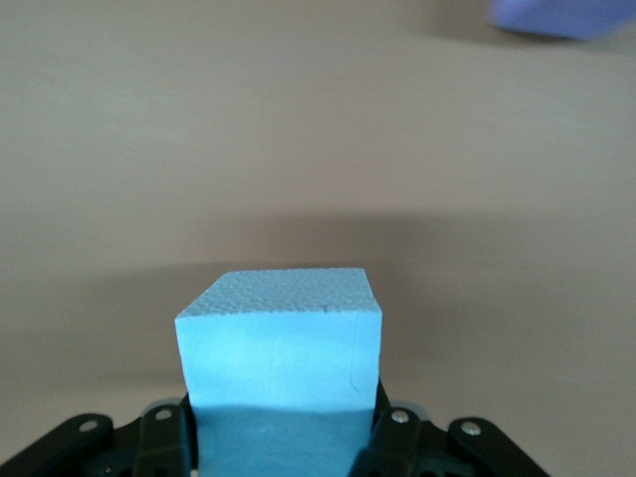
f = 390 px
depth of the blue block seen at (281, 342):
0.11 m.
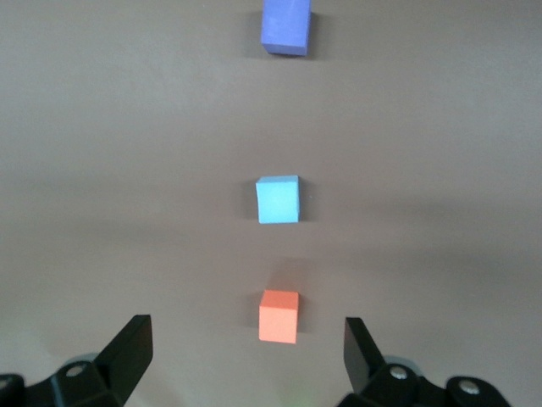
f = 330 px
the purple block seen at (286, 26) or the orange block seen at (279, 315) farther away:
The orange block.
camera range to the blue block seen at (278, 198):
0.48 m.
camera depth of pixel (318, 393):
0.64 m.
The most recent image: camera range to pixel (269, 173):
0.54 m.
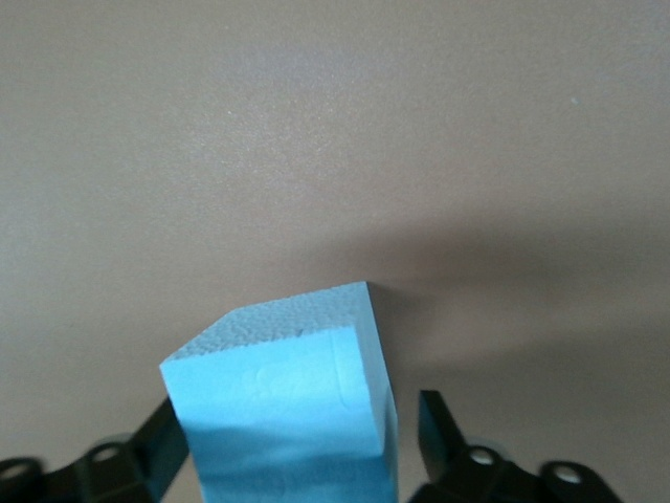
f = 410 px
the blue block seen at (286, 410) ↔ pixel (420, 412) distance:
0.06 m.
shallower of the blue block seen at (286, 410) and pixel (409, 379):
The blue block seen at (286, 410).
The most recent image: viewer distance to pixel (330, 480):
0.11 m.
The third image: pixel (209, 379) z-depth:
0.11 m.
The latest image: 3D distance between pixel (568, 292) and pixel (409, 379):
0.07 m.
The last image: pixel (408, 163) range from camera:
0.16 m.
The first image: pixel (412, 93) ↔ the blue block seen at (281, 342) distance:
0.17 m.
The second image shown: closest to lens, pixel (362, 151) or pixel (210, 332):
Pixel (362, 151).
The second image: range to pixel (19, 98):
0.55 m.
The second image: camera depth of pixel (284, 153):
0.53 m.
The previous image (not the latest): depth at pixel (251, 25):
0.49 m.
